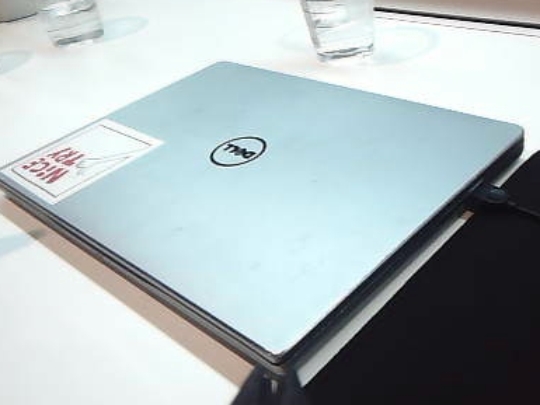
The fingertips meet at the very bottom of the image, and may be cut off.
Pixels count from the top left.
For alignment with the laptop, is a left correction of the hand required? Answer in JSON.
Answer:
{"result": true}
Is the laptop beyond where the jaws end up after a 17 in advance along their pointing direction? Answer in JSON.
Answer:
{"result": false}
